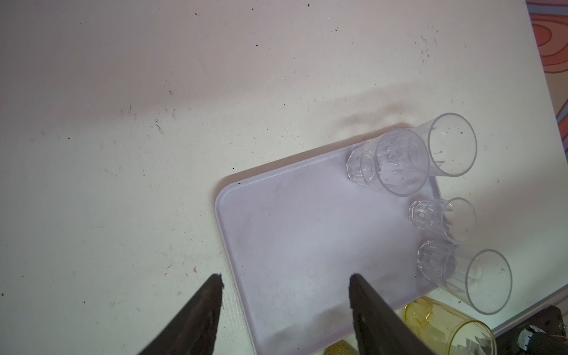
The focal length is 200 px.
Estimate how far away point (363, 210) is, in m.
0.341
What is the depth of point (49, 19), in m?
0.265
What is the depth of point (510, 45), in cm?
43.1
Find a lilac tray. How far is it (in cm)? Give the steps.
Position in the image: (308, 230)
Opposite edges: (234, 279), (411, 225)
Span in the image = √((411 - 234)² + (279 - 225)²) = 185 px
True span ≈ 31.6 cm
Depth = focal length · true span / span in the image = 200 · 31.6 / 185 = 34.2 cm
